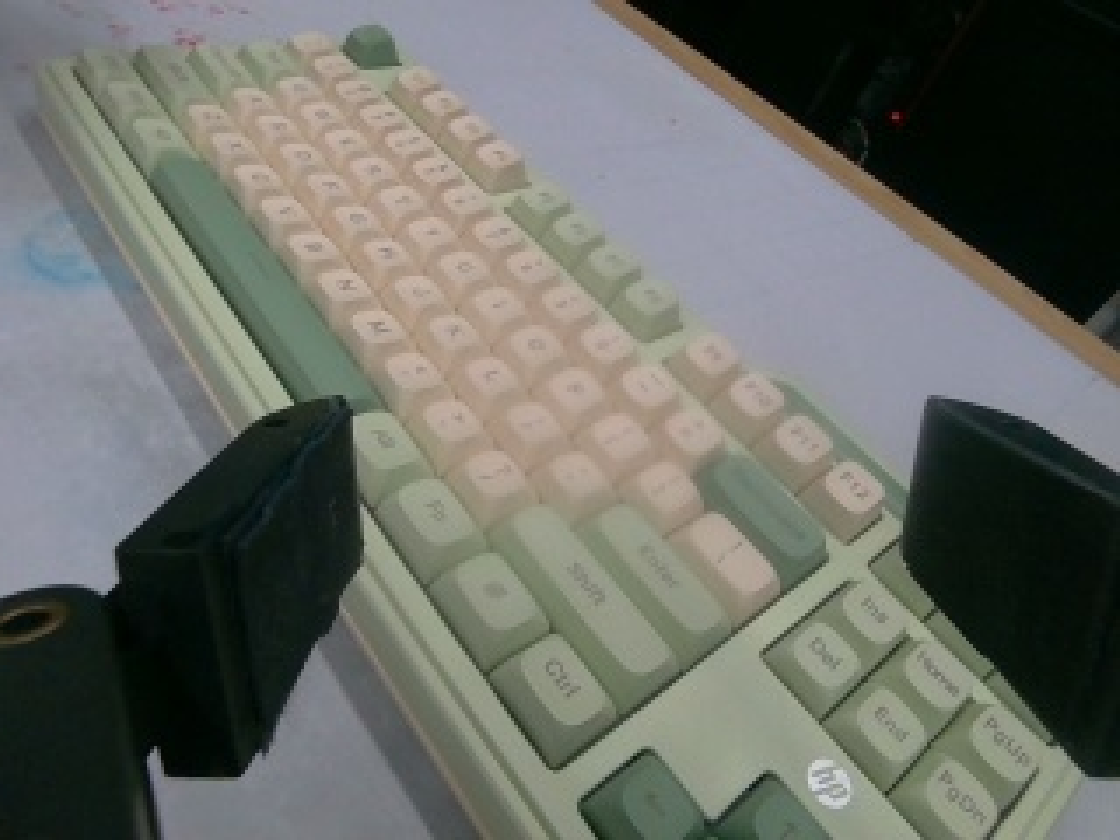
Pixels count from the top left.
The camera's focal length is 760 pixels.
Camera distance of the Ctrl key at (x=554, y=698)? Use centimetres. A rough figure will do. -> About 15 centimetres.
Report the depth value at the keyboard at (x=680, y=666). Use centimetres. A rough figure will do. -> It's roughly 17 centimetres from the lens.
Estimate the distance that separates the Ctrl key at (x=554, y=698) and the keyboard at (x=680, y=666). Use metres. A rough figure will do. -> Looks like 0.03 metres.
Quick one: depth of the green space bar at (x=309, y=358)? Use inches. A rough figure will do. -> That's 8 inches.
